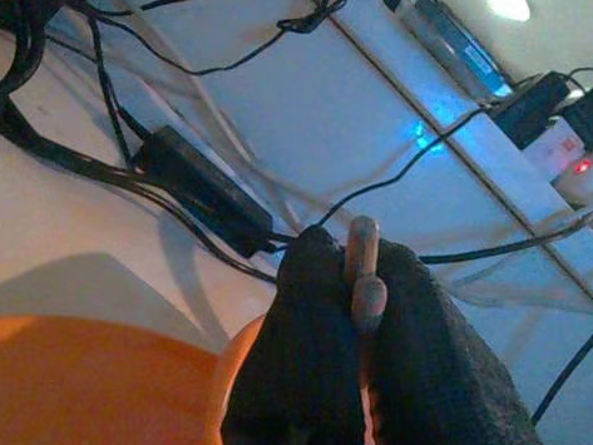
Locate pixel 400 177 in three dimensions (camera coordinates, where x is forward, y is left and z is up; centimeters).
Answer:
(47.1, -9.7, 4.1)

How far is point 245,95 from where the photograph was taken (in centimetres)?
47.7

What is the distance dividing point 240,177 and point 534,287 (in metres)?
0.306

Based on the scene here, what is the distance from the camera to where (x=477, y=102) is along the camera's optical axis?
1.424 ft

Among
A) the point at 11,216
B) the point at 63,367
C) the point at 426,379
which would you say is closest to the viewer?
the point at 426,379

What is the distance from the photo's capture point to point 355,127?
469mm

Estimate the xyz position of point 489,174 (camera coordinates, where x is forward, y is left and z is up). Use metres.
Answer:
(0.450, -0.173, 0.042)

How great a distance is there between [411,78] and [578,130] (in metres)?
0.196

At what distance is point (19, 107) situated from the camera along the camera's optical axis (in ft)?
1.163

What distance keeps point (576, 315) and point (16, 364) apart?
1.605 feet

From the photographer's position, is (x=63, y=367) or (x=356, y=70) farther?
(x=356, y=70)

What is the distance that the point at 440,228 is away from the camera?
48.1cm

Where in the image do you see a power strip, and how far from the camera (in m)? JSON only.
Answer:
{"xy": [206, 188], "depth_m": 0.435}

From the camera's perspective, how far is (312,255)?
0.282 feet

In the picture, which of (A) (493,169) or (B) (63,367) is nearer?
(B) (63,367)

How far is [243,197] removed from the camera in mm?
468

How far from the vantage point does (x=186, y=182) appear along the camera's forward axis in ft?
1.419
